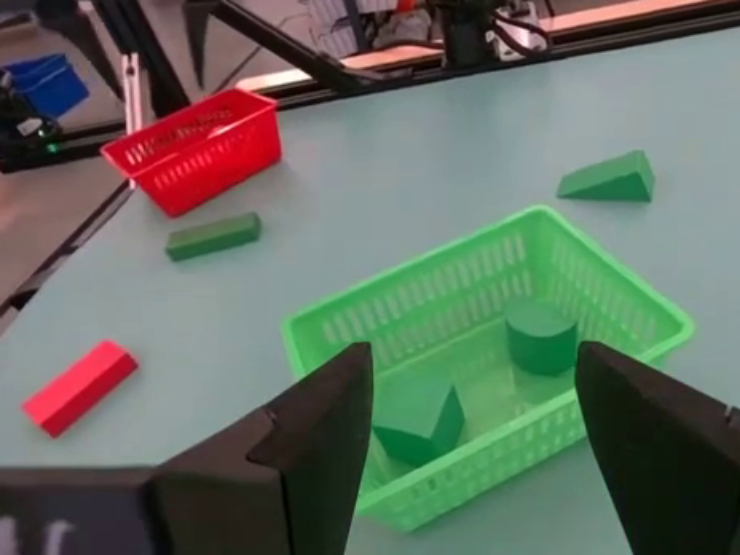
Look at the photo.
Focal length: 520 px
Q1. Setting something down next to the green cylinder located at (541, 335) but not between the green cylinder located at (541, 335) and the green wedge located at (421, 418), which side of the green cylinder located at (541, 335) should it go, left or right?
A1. right

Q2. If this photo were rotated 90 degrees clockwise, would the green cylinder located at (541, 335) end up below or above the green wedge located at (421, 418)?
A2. below

